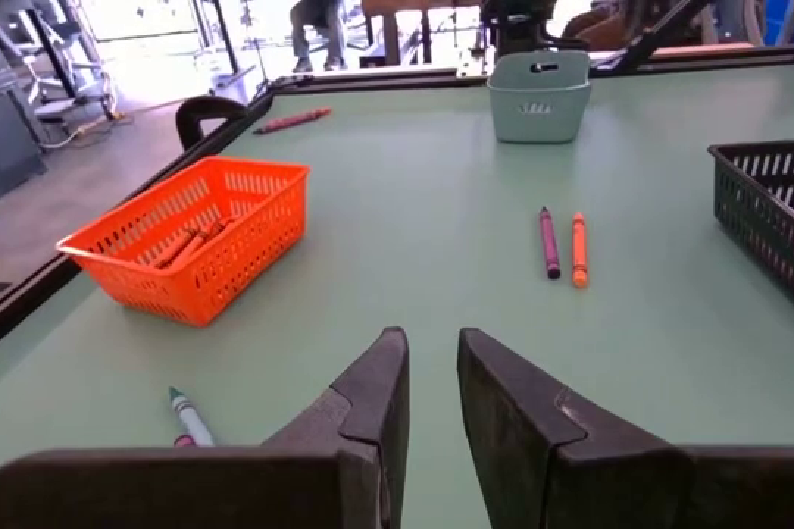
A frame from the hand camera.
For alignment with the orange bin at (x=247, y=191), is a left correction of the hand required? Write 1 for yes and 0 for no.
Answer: 1
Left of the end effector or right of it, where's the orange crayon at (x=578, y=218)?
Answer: right
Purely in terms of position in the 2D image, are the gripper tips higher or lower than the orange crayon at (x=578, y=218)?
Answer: lower
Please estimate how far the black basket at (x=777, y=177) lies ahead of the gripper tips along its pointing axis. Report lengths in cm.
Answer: 25.5 centimetres
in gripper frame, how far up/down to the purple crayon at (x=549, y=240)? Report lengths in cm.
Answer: 5.0 centimetres down
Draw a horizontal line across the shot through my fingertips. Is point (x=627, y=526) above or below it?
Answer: below
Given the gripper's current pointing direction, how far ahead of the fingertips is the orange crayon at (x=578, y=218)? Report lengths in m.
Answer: 0.281 metres
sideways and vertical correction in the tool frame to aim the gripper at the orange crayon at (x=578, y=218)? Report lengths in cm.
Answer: 14.3 centimetres to the right, 3.8 centimetres down
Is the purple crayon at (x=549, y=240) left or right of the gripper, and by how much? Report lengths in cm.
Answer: 11.3 centimetres to the right
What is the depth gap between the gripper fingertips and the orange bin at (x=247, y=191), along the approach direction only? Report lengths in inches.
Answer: 13.3 inches
